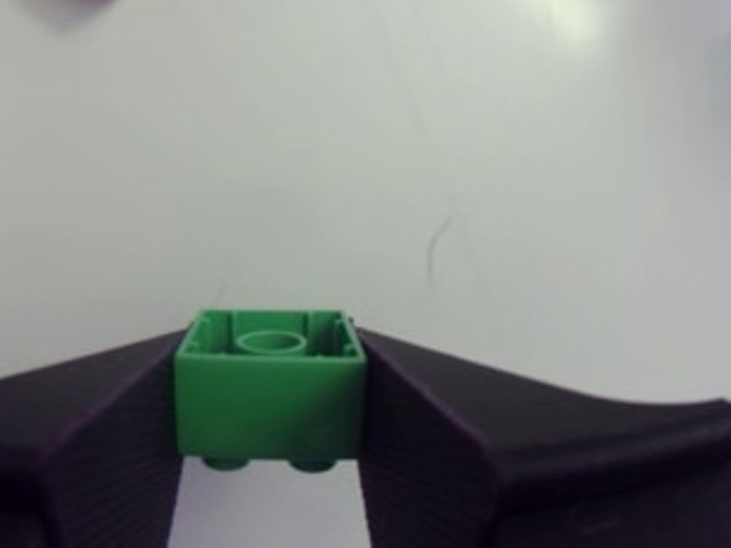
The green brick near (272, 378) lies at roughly 9 centimeters from the camera.
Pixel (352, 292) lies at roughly 15 centimeters from the camera.
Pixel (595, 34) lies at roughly 16 centimeters from the camera.
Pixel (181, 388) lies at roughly 9 centimeters from the camera.
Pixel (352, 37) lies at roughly 15 centimeters from the camera.
